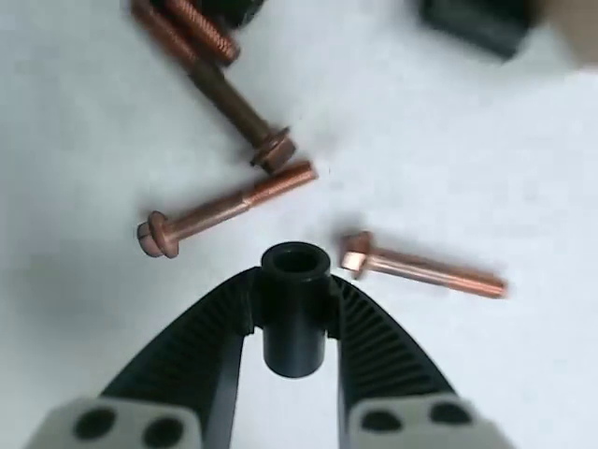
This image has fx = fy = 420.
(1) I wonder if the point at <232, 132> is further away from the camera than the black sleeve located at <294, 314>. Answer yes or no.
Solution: yes
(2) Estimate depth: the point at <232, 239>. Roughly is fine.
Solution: 17 centimetres
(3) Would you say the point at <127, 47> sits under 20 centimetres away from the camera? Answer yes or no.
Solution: yes
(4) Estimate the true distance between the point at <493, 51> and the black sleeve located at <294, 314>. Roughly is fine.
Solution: 10 centimetres
